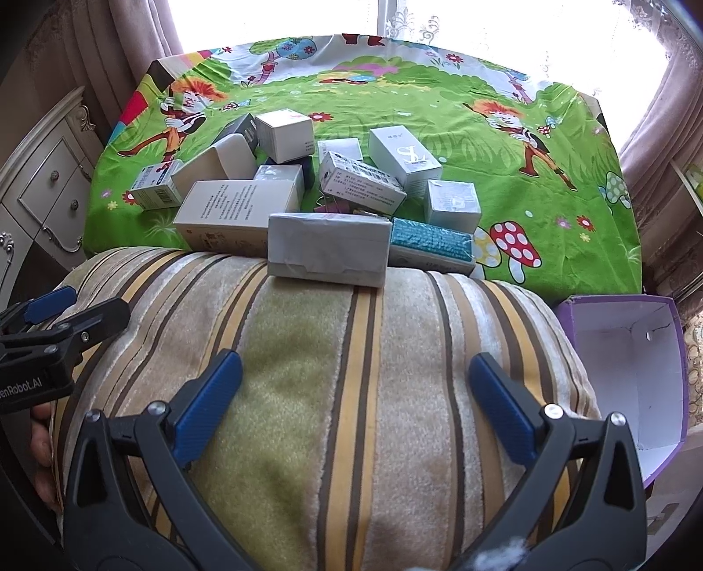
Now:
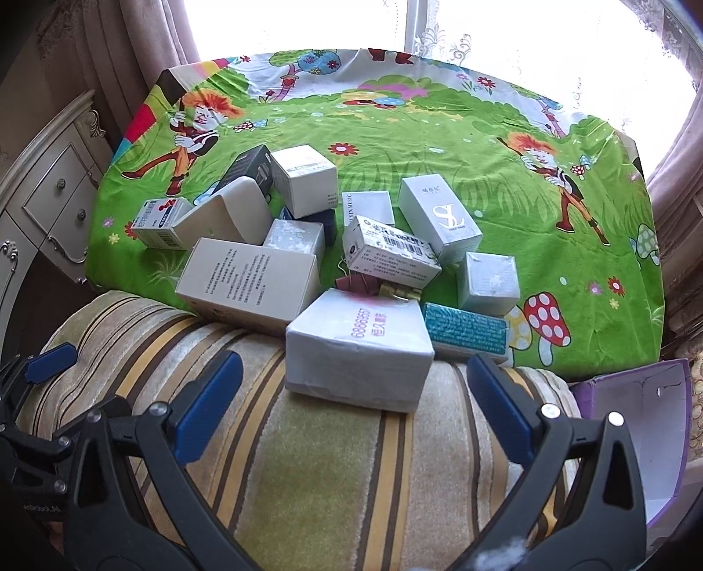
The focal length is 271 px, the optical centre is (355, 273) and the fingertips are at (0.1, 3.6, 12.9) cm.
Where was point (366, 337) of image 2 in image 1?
[335, 218]
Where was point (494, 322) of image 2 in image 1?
[458, 235]
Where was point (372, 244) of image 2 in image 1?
[342, 168]
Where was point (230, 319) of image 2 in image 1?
[220, 245]
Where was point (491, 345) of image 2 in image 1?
[456, 252]
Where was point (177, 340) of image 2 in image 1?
[174, 260]
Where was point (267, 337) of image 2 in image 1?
[253, 257]
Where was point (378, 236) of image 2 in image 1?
[347, 164]
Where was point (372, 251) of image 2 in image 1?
[342, 174]
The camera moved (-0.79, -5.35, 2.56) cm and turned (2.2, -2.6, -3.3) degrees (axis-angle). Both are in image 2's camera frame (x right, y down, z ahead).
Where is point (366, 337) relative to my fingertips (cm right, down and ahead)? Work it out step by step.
Same point in image 1: (335, 218)
Lens distortion: small
Without the rotation = (335, 218) rotated by (-2.2, 2.6, 3.3) degrees = (350, 228)
Shift in y = 228 - 337 = -109 px
Pixels from centre = 228 - 273 = -45 px
Depth = (focal length × move down - pixels from centre × move ahead) / shift = (271 × (-5.35) - (-45) × 2.56) / (-109) = (-1449.85 - (-115.2)) / (-109) = -1334.65 / (-109) = 12.2 cm
Right of the camera = (x - centre x) × depth / focal length = (366 - 355) × 12.2 / 271 = 0.5 cm
Down from the camera = (y - centre y) × depth / focal length = (337 - 273) × 12.2 / 271 = 2.9 cm
From the fingertips = (right, down, depth) - fingertips = (0.5, 2.9, 12.2) - (0.1, 3.6, 12.9) = (0.4, -0.7, -0.7) cm
Between the fingers? yes
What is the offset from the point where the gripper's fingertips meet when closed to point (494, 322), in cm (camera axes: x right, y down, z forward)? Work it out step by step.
Same point in image 1: (458, 235)
Lens distortion: too large to triangulate
Estimated depth ≈ 17.7 cm
Right of the camera ≈ 10.1 cm
Down from the camera ≈ 3.6 cm
From the fingertips = (right, down, depth) - fingertips = (10.1, 3.6, 17.7) - (0.1, 3.6, 12.9) = (10.0, 0.0, 4.8) cm
Between the fingers? no
